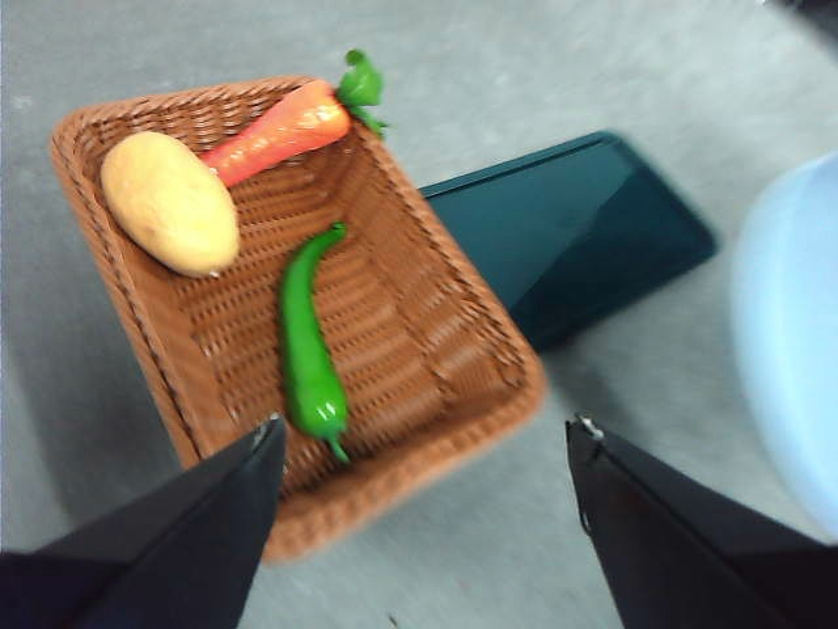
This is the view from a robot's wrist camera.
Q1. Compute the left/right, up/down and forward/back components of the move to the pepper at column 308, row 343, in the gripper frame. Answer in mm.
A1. The hand-frame displacement from the fingertips to the pepper at column 308, row 343 is 70 mm to the left, 65 mm down and 203 mm forward.

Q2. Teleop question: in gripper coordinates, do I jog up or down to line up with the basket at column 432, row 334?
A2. In the gripper's own frame, the vertical direction toward the basket at column 432, row 334 is down.

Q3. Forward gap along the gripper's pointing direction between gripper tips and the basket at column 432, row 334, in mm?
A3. Close to 247 mm.

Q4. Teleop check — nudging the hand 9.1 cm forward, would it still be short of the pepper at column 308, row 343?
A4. yes

